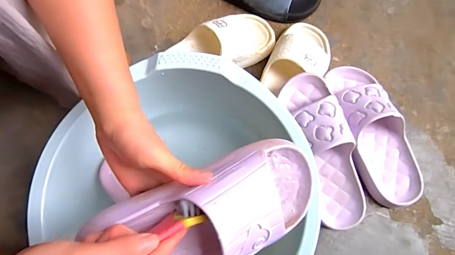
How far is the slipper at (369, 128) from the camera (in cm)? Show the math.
Edge pixels: (352, 66), (402, 206)
Actual size parallel to the image plane ≈ 24.8 cm
Apparent size = √((402 - 352)² + (206 - 66)²) = 149 px
Focal length ≈ 300 px
Depth = focal length × actual size / apparent size = 300 × 24.8 / 149 = 49.9 cm
